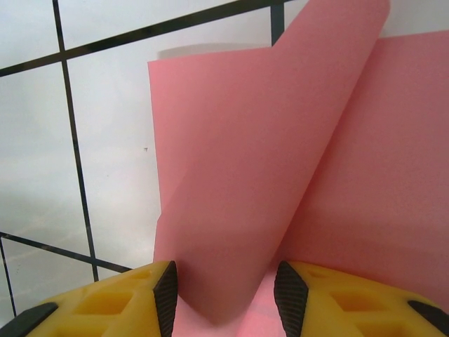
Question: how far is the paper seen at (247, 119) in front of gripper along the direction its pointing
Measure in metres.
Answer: 0.013 m

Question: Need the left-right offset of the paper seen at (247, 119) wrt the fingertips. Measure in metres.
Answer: 0.005 m right

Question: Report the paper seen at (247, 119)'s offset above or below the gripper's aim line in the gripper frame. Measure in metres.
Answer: 0.049 m up

